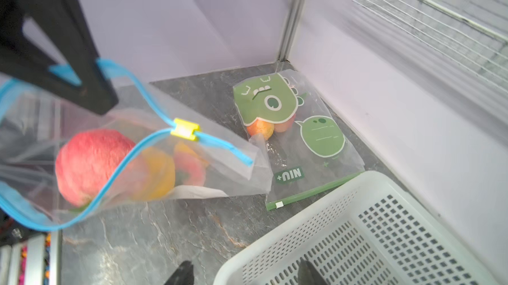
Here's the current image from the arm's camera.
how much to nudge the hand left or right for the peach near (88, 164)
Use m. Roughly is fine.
left by 0.12 m
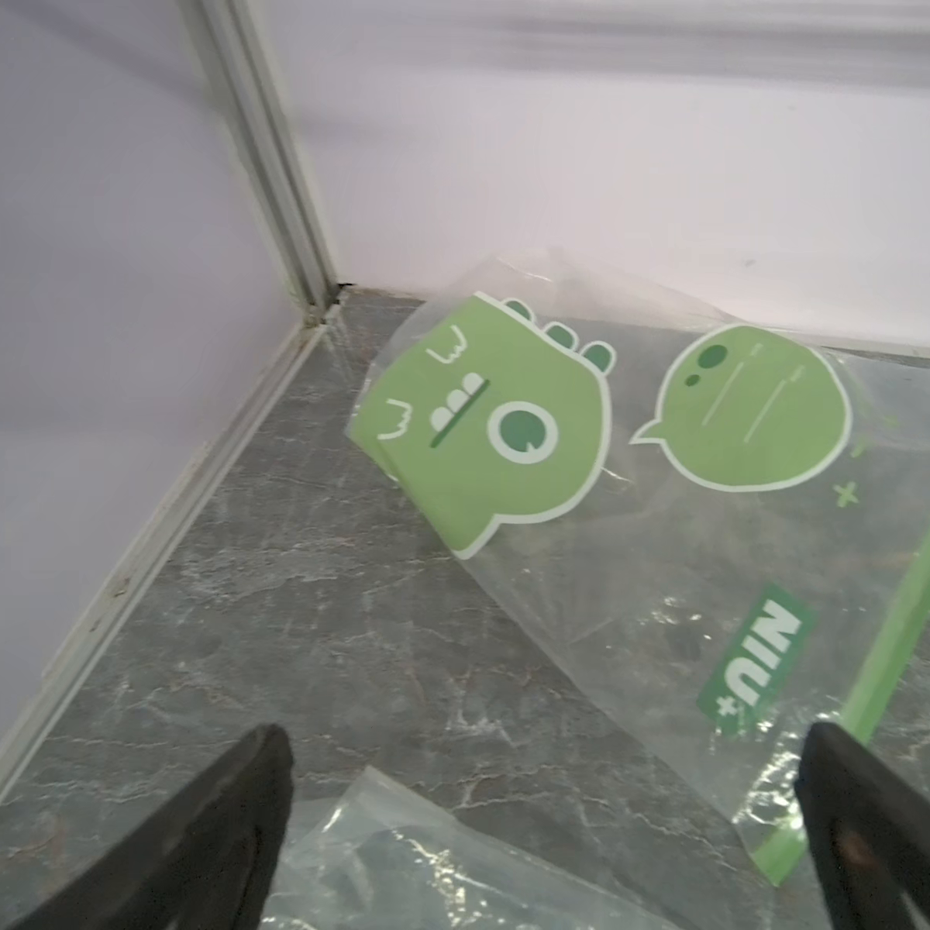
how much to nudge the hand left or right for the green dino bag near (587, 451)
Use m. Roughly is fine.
right by 0.03 m
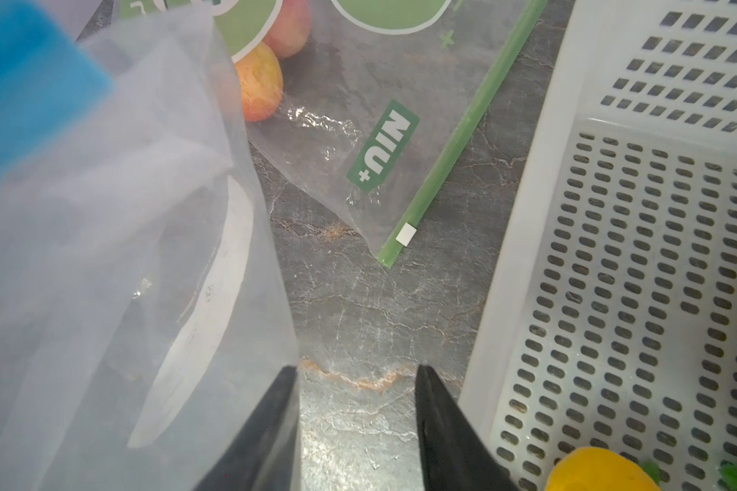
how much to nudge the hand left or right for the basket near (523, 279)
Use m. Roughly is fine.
right by 0.07 m
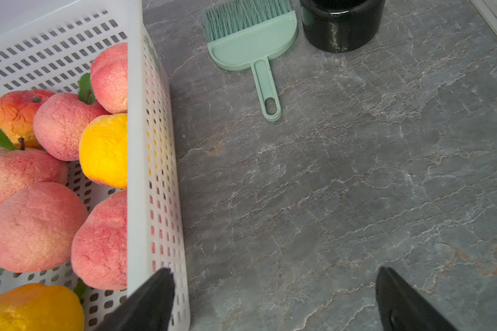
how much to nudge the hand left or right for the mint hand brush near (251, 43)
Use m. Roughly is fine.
left by 0.03 m
